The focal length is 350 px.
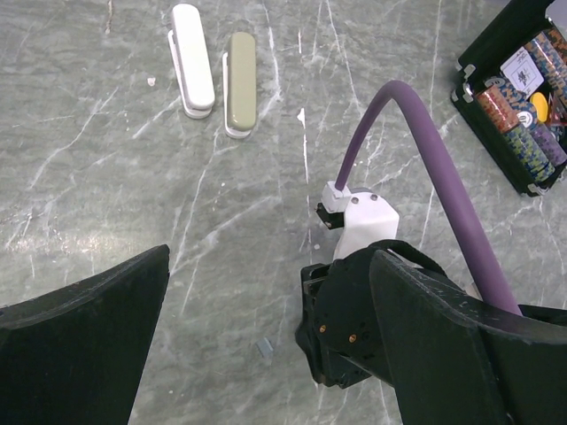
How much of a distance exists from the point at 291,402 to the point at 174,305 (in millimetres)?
158

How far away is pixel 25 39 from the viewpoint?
0.34 m

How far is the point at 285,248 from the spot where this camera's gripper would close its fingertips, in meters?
0.24

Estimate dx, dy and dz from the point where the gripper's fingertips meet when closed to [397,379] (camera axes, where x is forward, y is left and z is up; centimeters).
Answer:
(-3.7, -4.3, -3.6)

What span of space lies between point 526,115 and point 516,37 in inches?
5.34

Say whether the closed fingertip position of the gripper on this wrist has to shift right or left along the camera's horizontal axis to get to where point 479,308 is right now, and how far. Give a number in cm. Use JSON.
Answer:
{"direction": "right", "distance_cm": 5.4}

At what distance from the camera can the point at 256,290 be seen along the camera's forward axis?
14.42 inches

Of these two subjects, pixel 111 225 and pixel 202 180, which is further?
pixel 202 180

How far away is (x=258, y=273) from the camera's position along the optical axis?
37.1 centimetres

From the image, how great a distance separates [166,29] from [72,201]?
0.22 m

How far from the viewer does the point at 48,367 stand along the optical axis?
74mm

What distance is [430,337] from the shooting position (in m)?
0.09

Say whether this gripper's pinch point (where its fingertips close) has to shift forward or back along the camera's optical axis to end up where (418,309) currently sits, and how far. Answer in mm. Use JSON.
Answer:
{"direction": "back", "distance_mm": 55}

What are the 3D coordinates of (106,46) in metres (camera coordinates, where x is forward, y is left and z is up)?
(0.362, 0.185, 0.178)

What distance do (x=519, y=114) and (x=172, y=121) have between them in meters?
0.51

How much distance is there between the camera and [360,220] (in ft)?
0.85

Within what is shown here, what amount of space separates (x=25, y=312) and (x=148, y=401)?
283mm

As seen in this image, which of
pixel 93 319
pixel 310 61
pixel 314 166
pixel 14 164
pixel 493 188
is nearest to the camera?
pixel 93 319

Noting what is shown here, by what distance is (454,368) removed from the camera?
0.07 m

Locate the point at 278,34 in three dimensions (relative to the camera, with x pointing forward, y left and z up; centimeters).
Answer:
(44.3, 0.5, 23.2)

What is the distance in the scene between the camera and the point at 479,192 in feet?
1.69

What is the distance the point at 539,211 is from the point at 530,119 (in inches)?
5.83

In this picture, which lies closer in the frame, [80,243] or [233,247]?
[80,243]

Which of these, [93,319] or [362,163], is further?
[362,163]

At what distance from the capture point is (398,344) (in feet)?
0.36

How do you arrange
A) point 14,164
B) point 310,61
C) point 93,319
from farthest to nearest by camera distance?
point 310,61
point 14,164
point 93,319

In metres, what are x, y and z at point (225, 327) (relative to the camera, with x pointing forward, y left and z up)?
(0.348, 0.057, -0.113)
